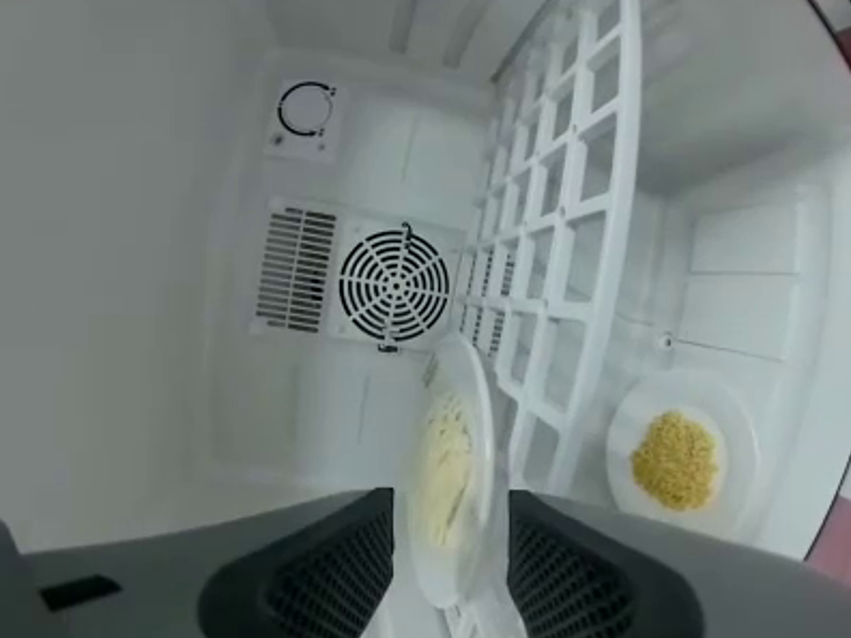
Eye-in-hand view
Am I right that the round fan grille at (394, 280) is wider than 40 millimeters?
Yes

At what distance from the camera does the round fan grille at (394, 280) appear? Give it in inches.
About 9 inches

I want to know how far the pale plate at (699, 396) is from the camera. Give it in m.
About 0.23 meters

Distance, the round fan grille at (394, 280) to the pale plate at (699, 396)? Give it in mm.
About 260 millimeters

